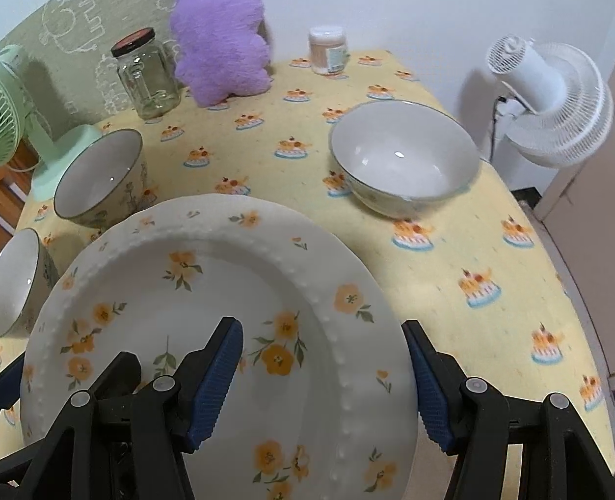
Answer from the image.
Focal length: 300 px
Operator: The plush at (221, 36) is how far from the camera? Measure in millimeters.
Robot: It's 318 mm away.
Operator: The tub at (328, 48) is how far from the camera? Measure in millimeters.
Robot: Looks like 374 mm.
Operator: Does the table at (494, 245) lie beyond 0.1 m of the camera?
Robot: Yes
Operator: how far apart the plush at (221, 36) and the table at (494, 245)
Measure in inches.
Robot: Somewhere around 16.1 in.
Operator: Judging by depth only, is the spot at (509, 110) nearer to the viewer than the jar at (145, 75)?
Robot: No
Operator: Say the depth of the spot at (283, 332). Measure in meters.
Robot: 0.128 m from the camera.
